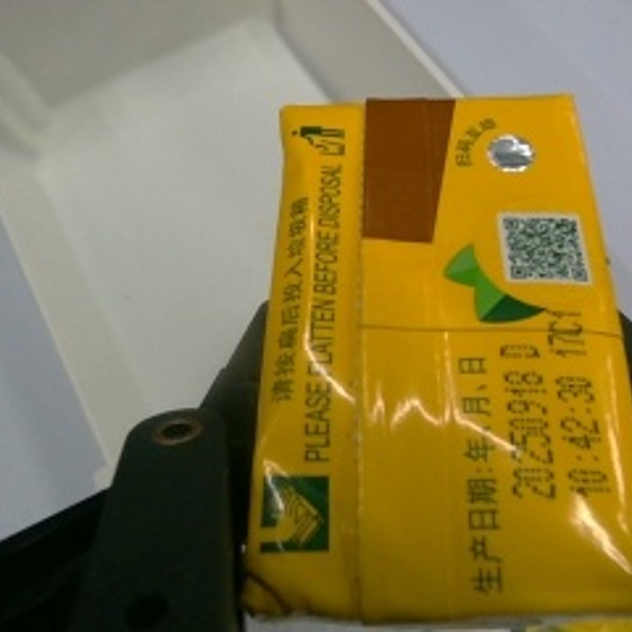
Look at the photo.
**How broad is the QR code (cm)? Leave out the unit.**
1.1

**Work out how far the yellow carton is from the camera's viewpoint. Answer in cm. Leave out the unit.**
6.6

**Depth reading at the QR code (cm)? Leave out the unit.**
8.1

